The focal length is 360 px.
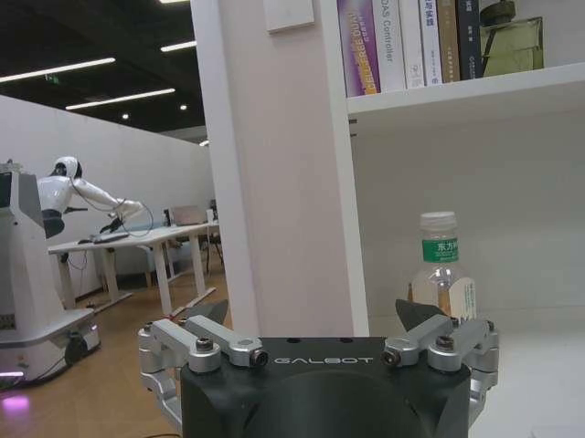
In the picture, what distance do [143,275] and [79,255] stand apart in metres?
0.783

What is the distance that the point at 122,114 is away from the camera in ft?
22.468

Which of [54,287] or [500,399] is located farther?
[54,287]

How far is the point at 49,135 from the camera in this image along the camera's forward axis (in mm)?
3812

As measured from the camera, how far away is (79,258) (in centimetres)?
388.6

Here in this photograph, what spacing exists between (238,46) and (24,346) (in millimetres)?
2292

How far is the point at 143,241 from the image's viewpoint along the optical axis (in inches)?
113.78

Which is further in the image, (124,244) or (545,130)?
(124,244)

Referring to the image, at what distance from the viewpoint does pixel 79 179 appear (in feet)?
8.554

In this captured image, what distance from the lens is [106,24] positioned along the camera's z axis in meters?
4.874

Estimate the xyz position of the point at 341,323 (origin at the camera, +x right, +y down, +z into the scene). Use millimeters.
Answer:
(92, 189, 687)

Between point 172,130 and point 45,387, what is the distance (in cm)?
546.7

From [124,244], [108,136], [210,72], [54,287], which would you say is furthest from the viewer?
[108,136]

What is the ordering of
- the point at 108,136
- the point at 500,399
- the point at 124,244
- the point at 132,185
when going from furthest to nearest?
the point at 132,185
the point at 108,136
the point at 124,244
the point at 500,399

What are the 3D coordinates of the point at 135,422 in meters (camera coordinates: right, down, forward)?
(-0.740, 0.930, 1.682)

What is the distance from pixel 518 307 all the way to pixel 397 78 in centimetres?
45.3

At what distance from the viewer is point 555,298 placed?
608 millimetres

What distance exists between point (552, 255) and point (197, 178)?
6487 mm

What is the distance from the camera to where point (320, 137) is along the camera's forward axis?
0.652 meters

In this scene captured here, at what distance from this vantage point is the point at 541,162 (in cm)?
58.7

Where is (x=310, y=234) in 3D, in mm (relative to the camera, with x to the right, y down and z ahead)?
(32, 20, 677)

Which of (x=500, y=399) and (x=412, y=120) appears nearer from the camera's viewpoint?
(x=500, y=399)

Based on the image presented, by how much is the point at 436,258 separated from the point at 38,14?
657.6 cm
